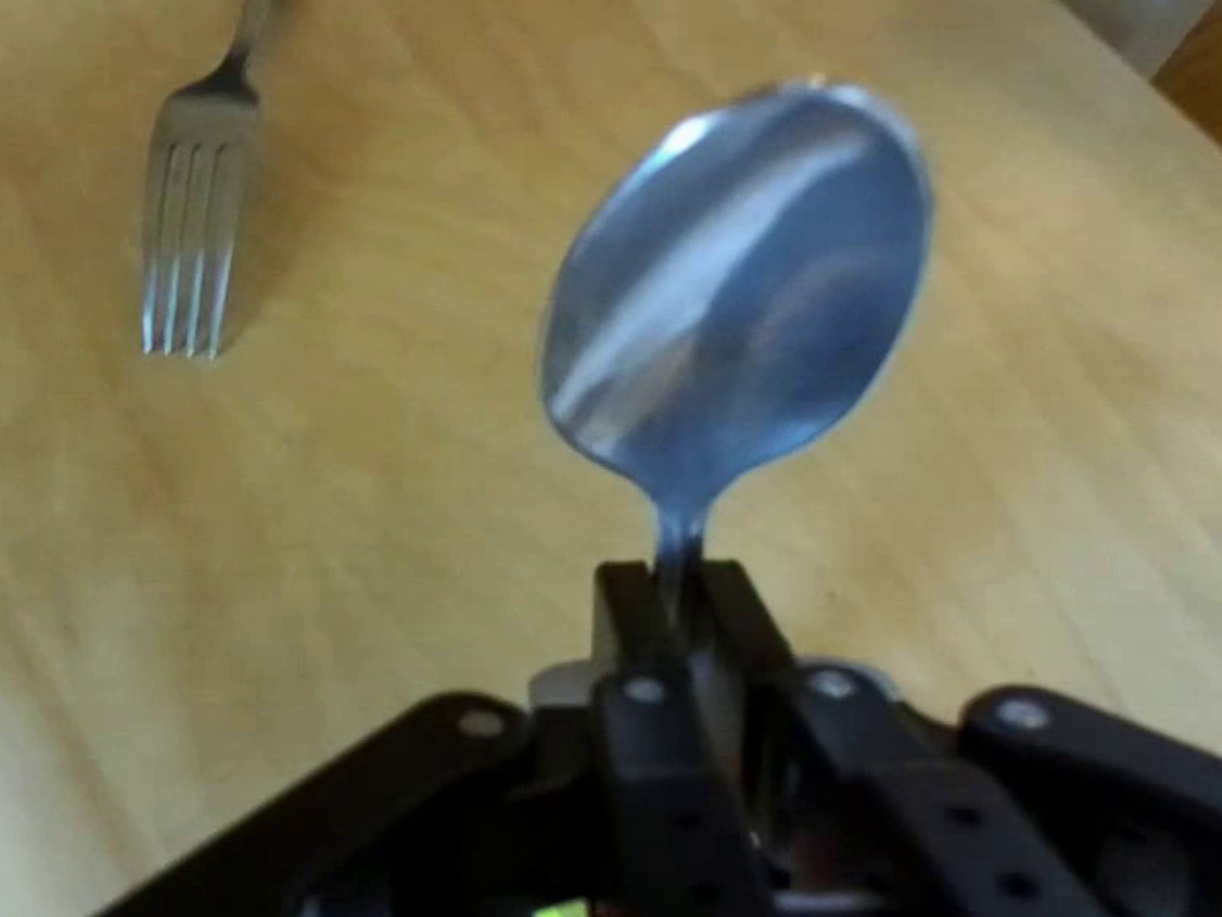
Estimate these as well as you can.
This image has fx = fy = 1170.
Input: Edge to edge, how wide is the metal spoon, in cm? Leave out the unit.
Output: 5.4
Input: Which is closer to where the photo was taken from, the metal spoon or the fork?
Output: metal spoon
